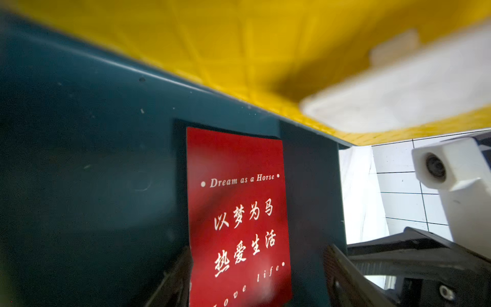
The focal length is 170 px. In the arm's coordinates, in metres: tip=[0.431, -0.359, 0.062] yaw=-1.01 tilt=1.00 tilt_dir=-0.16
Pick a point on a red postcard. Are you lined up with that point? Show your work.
Red postcard: pixel (241, 274)
Going straight down, the gripper lands at: (227, 243)
Error right in the image ≈ 0.012 m
Error up in the image ≈ -0.020 m
Image right, in the arm's axes = (cos(yaw), sin(yaw)) = (cos(-1.01), sin(-1.01)) = (0.532, -0.847)
Image up, in the arm's axes = (-sin(yaw), cos(yaw)) = (0.847, 0.532)
Move = error right × image right + error up × image up = 0.012 × (0.532, -0.847) + (-0.020) × (0.847, 0.532) = (-0.011, -0.021) m
Target = tip + move = (0.431, -0.359) + (-0.011, -0.021) = (0.420, -0.380) m
Distance to move = √((-0.011)² + (-0.021)²) = 0.024 m
Lined up (within 0.02 m)? 0.024 ≥ 0.02, so no
